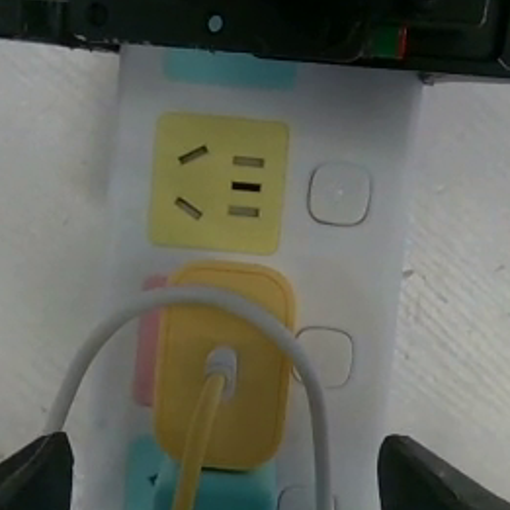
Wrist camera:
<question>How wide do my fingers need to spread to hold the yellow outlet at pixel column 221, row 169? Tell me briefly.</question>
<answer>Maybe 1.3 in.</answer>
